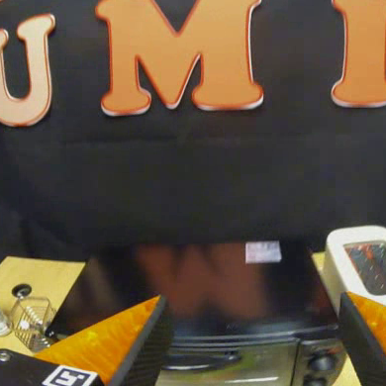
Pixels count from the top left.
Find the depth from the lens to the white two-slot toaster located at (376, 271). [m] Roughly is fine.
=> ~0.37 m
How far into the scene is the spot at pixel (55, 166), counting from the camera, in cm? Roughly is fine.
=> ~75 cm
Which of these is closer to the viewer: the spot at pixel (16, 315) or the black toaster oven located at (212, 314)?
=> the black toaster oven located at (212, 314)
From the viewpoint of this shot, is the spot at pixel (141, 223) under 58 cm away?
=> nope
